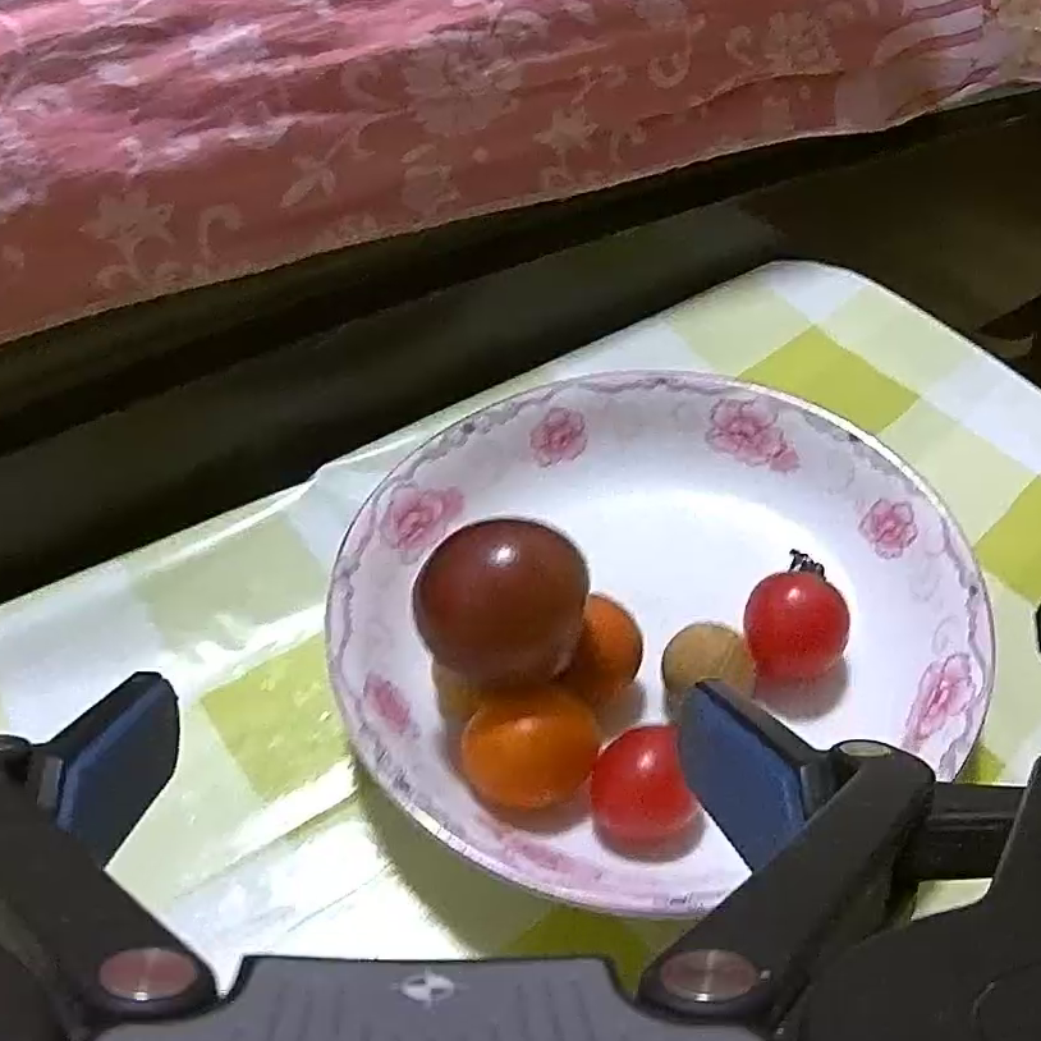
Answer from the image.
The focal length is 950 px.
Stitching this image onto the right end of a panorama, would the red cherry tomato at (798,623) sit nearer the stitch line than the far edge?
A) no B) yes
A) no
To slip past the plate at (684,485) without contact, should the gripper travel along the left or right part of the frame?
A) right B) left
B) left
A person stands opposite the camera, facing it. Is 'reach right from the glossy dark maroon round fruit at (499,595)' the right advice for getting the red cherry tomato at (798,623)?
A) no B) yes
A) no
Sweeping your eyes across from the left edge, would the plate at (684,485) be seen before or after the midpoint?
A) before B) after
B) after
